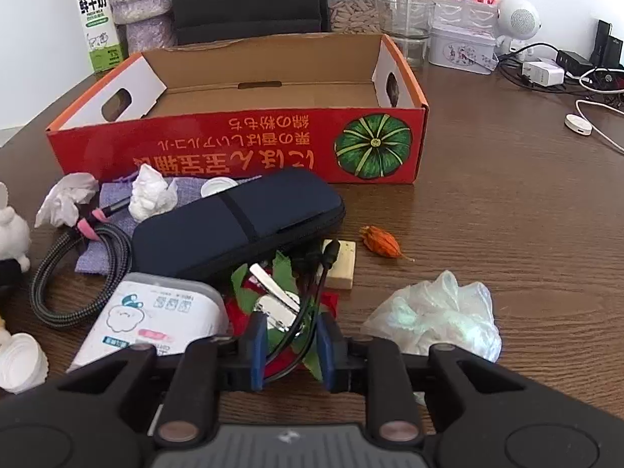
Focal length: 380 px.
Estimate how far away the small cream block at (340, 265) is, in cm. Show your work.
Real size ≈ 3.1 cm
Edges: (338, 289), (344, 241)
Size in the image = √((344 − 338)² + (289 − 241)²) = 48 px
Distance from the camera = focal length × real size ÷ size in the image = 380 × 3.1 ÷ 48 = 24.5 cm
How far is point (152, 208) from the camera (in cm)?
25.0
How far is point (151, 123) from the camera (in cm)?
26.6
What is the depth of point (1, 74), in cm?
78.6
